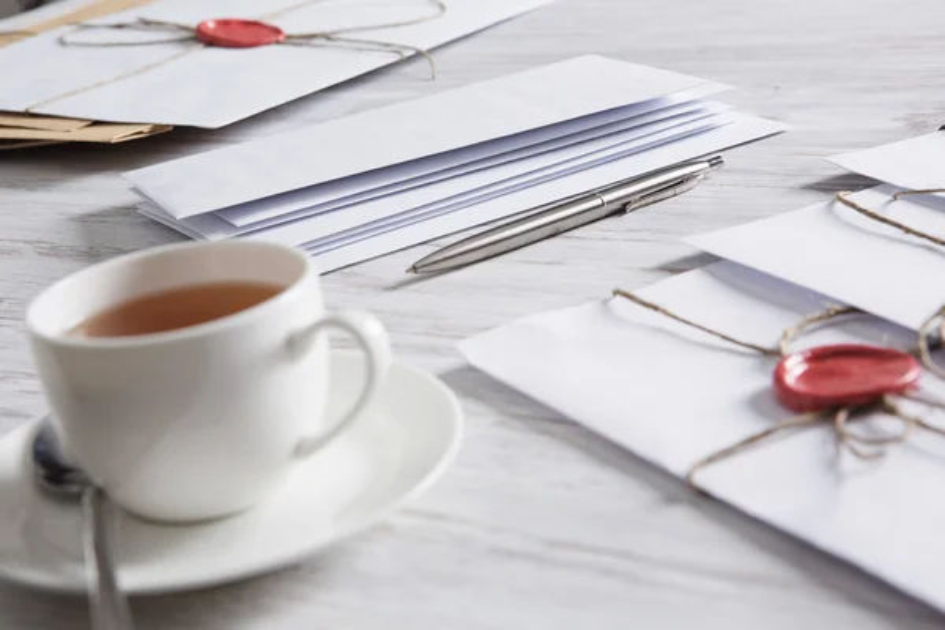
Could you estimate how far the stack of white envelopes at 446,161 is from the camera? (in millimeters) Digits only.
690
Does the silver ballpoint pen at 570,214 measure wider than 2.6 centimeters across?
no
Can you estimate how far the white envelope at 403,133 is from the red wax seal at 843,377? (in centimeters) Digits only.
24.3
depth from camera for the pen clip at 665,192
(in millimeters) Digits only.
683
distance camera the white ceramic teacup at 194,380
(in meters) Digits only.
0.476
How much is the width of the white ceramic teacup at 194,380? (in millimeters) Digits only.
90
